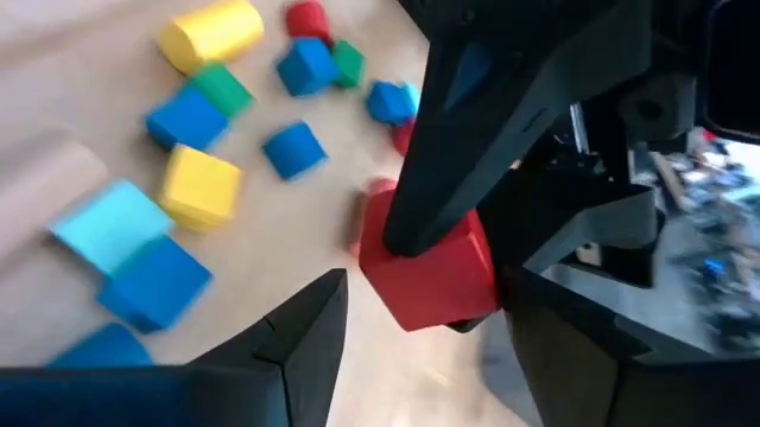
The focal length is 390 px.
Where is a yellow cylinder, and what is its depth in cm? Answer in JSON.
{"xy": [207, 36], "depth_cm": 21.8}
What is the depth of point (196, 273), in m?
0.172
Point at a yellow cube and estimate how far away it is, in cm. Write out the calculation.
Position in the image: (202, 183)
Endpoints: (187, 227), (211, 155)
Apparent span = √((211 - 187)² + (227 - 155)²) = 76 px
True span ≈ 3.9 cm
Depth = focal length × true span / apparent span = 390 × 3.9 / 76 = 20.0 cm
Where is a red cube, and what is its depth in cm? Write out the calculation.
Position in the image: (306, 24)
Endpoints: (287, 30), (327, 21)
Apparent span = √((327 - 287)² + (30 - 21)²) = 41 px
True span ≈ 3.2 cm
Depth = focal length × true span / apparent span = 390 × 3.2 / 41 = 30.4 cm
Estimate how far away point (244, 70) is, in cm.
26.3
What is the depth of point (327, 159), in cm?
29.4
